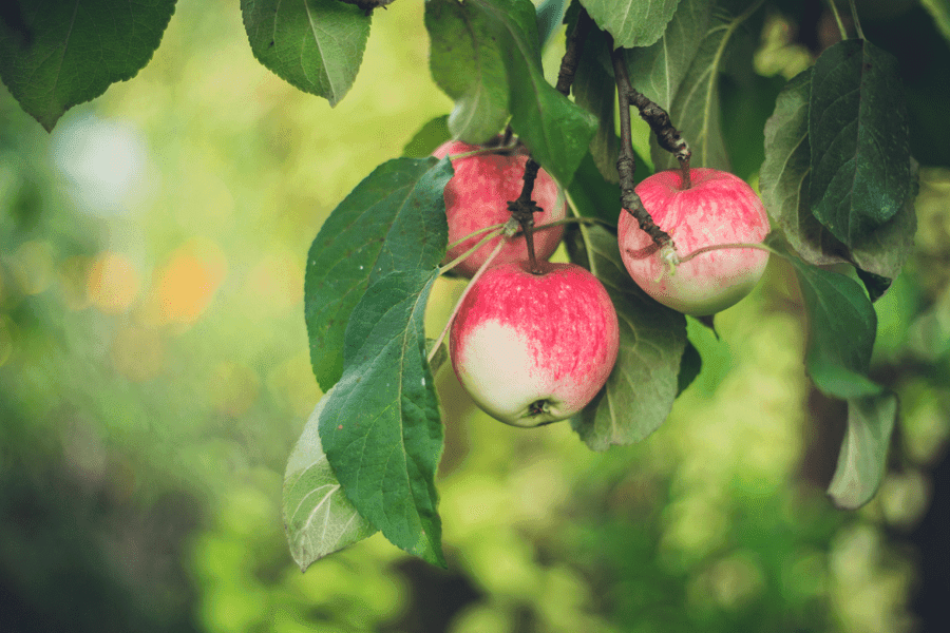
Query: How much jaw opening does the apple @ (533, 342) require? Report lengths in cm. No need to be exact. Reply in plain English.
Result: The estimated width of the apple @ (533, 342) is 6 centimeters.
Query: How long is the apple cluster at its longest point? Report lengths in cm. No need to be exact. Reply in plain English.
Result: Physically, the apple cluster is about 13 centimeters in length.
